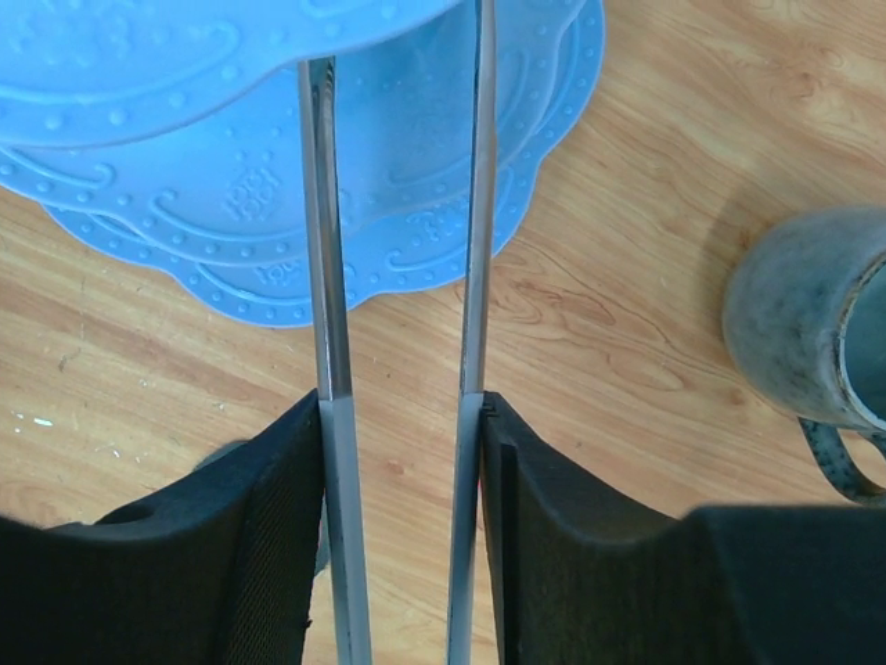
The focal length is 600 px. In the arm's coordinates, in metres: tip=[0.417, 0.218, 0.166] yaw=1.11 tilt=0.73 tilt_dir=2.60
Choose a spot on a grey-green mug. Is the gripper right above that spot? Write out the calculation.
Grey-green mug: at (874, 308)
Spot straight below the gripper: (399, 326)
Offset right in the image ≈ 0.230 m
Offset up in the image ≈ 0.009 m
Image right, in the arm's axes = (cos(yaw), sin(yaw)) = (cos(1.11), sin(1.11)) = (0.445, 0.896)
Image up, in the arm's axes = (-sin(yaw), cos(yaw)) = (-0.896, 0.445)
Move = offset right × image right + offset up × image up = 0.230 × (0.445, 0.896) + 0.009 × (-0.896, 0.445) = (0.094, 0.210) m
Target = tip + move = (0.417, 0.218) + (0.094, 0.210) = (0.511, 0.428) m
Length of the move = √(0.094² + 0.210²) = 0.230 m
Lined up (within 0.02 m)? 0.230 ≥ 0.02, so no
